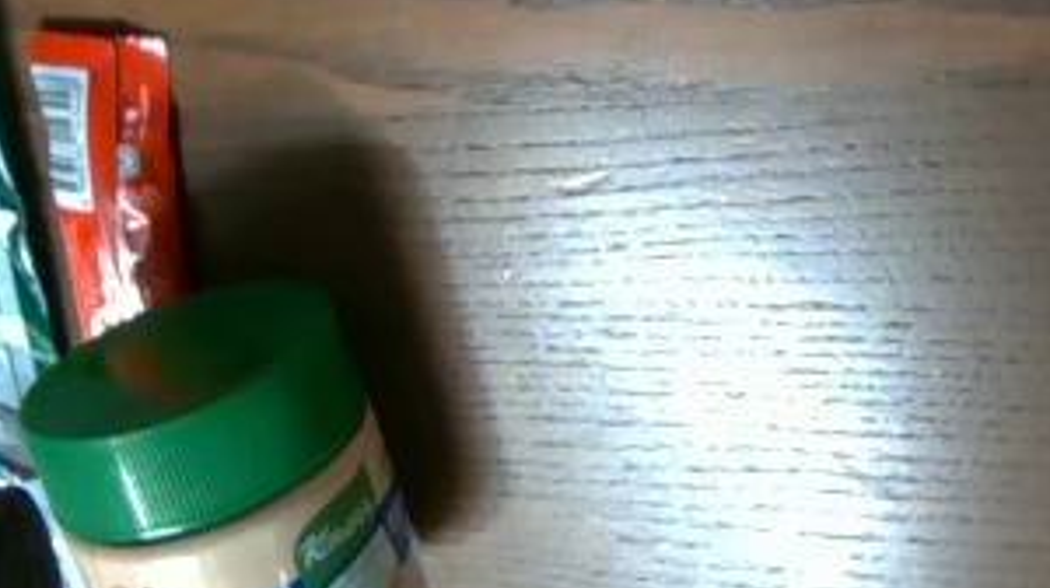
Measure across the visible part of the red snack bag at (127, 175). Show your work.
True span ≈ 2.9 cm
Endpoints: (55, 186), (176, 169)
Span in pixels = √((176 − 55)² + (186 − 169)²) = 122 px
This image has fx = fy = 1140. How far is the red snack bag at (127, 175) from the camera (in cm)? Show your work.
Distance from the camera = focal length × true span / span in pixels = 1140 × 2.9 / 122 = 27.1 cm
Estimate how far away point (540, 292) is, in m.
0.247
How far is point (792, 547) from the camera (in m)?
0.255
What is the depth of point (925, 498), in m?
0.241
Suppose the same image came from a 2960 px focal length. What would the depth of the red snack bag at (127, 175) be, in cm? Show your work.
Distance from the camera = focal length × true span / span in pixels = 2960 × 2.9 / 122 = 70.4 cm
